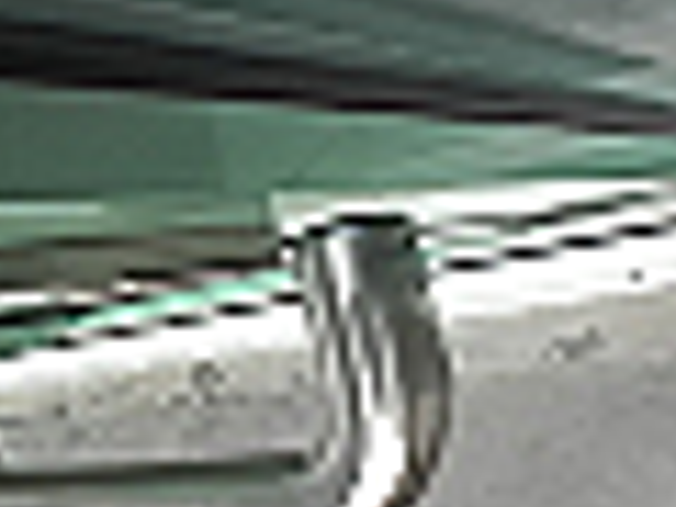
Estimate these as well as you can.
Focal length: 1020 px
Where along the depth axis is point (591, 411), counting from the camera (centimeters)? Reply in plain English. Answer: In camera coordinates, point (591, 411) has a depth of 123.4 centimeters.
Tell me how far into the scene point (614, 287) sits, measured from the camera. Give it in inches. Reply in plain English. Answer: Point (614, 287) lies at roughly 47.3 inches from the camera.
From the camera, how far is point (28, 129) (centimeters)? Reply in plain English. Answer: Measured from the camera, point (28, 129) is 15.7 centimeters away.
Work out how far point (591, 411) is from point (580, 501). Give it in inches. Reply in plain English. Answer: Measured point to point, point (591, 411) and point (580, 501) are 4.3 inches apart.
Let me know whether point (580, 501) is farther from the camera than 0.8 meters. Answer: Yes
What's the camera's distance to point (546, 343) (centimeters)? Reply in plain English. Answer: In this image, the depth of point (546, 343) is roughly 125.3 centimeters.
